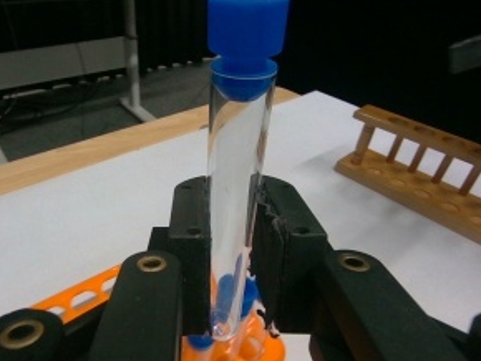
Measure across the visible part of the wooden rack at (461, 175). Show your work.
True size ≈ 8.9 cm
Edge pixels: (438, 221), (477, 144)
Size in the image = √((477 − 438)² + (221 − 144)²) = 86 px
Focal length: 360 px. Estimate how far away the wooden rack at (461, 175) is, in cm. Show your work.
Depth = focal length × true size ÷ size in the image = 360 × 8.9 ÷ 86 = 37.3 cm
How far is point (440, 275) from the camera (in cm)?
34.0
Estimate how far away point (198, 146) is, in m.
0.507
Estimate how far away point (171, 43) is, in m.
2.405
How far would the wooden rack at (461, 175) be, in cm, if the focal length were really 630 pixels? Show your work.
Depth = focal length × true size ÷ size in the image = 630 × 8.9 ÷ 86 = 65.2 cm
